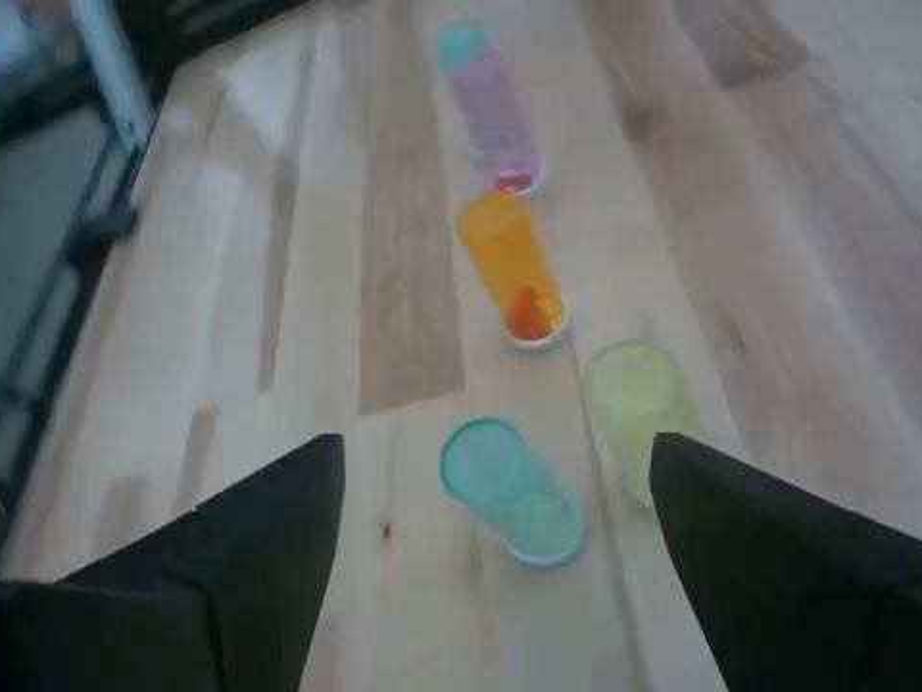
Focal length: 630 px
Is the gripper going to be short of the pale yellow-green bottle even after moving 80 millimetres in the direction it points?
Nope.
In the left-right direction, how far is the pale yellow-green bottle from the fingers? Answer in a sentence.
Compared with the fingertips, the pale yellow-green bottle sits off to the side by 35 millimetres right.
